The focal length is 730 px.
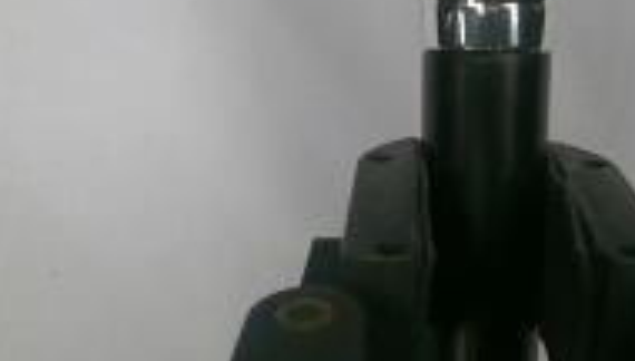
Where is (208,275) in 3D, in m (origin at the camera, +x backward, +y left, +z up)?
(-0.159, 0.022, -0.020)

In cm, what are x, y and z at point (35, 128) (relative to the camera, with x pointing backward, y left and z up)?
(-16.6, 6.0, 1.1)

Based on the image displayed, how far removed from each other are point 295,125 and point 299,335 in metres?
0.095

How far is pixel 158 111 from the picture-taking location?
16.3 cm

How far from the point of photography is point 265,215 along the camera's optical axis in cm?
15.9

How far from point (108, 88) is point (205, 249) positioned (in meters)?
0.041

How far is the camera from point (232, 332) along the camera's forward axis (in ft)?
0.518

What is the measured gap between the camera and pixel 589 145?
0.152m

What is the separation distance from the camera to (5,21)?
16.9cm

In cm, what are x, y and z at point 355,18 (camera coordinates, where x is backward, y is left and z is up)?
(-16.0, -0.9, 3.6)

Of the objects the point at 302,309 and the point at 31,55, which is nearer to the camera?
the point at 302,309

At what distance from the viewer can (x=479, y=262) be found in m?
0.080

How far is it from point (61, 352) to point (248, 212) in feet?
0.161

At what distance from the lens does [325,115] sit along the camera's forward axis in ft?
0.522

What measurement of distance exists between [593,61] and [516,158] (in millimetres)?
89

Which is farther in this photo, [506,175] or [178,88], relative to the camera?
[178,88]

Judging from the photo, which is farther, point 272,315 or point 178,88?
point 178,88

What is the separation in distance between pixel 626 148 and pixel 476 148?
0.294ft

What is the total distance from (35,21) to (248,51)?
0.047 meters

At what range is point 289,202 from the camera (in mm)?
159

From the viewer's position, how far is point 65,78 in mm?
167
